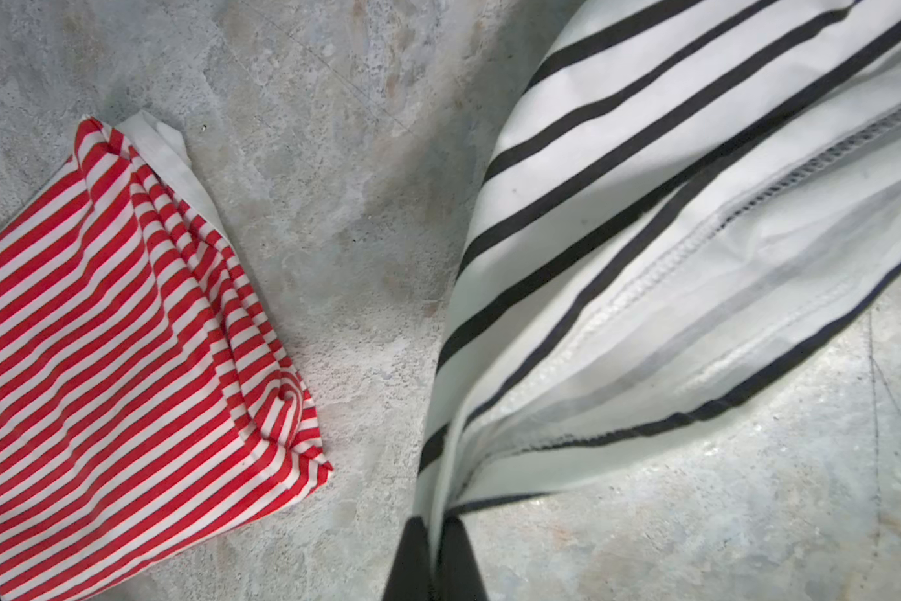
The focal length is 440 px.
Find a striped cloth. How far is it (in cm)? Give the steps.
Location: (88, 375)
Opposite edges: (2, 231), (165, 557)
Apparent size = sqrt((165 - 2)^2 + (557 - 231)^2) = 364 px
Actual size ≈ 16.4 cm
Distance = focal length * actual size / apparent size = 440 * 16.4 / 364 = 19.8 cm
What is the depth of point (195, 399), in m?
0.194
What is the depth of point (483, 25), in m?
0.176
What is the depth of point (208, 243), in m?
0.201
